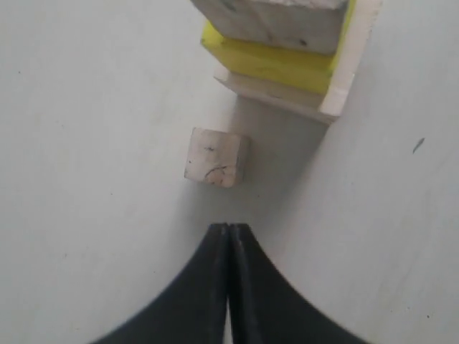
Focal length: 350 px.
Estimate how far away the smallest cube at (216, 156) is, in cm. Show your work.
Physical size ≈ 3.9 cm
Endpoints: (211, 183), (222, 132)
Size in pixels = √((222 − 211)² + (183 − 132)²) = 52 px
Depth = focal length × physical size / size in pixels = 350 × 3.9 / 52 = 26.2 cm
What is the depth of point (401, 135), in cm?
26.8
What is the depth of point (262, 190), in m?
0.291
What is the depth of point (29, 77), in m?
0.338
